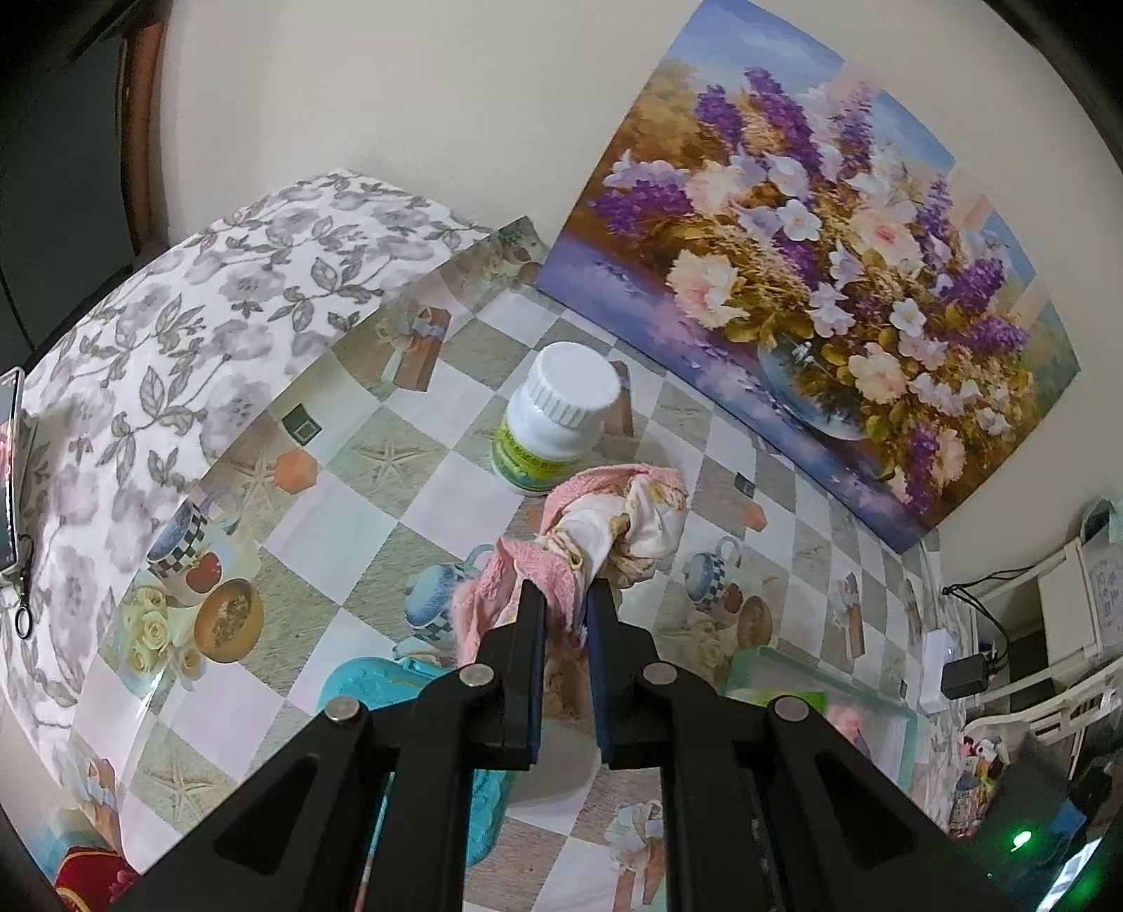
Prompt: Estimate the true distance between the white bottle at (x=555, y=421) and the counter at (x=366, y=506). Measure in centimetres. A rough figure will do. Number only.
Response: 13

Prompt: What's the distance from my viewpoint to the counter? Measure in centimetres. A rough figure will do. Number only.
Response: 26

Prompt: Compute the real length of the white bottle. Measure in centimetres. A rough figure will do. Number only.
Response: 10

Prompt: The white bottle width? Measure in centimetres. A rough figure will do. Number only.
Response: 6

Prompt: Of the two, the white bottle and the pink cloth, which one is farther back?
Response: white bottle

